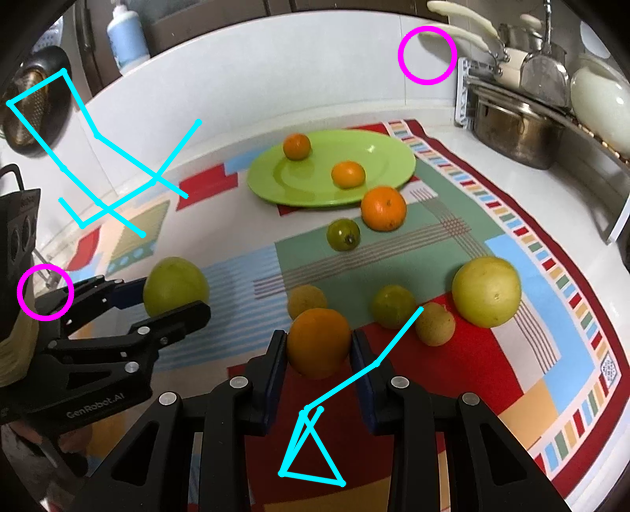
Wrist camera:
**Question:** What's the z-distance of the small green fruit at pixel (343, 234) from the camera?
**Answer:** 194 mm

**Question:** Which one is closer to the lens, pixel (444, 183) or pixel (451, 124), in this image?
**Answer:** pixel (444, 183)

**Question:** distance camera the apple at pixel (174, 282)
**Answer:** 133 mm

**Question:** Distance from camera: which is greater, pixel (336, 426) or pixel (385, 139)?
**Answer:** pixel (385, 139)

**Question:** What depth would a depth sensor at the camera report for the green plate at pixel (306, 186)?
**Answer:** 280 mm

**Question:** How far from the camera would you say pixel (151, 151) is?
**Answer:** 311 mm

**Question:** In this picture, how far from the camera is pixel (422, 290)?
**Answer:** 173 mm

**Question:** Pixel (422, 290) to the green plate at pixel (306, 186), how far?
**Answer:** 184 mm

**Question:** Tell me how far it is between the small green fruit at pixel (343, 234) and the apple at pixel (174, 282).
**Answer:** 131 mm

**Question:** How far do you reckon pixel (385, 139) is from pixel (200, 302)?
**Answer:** 331 mm

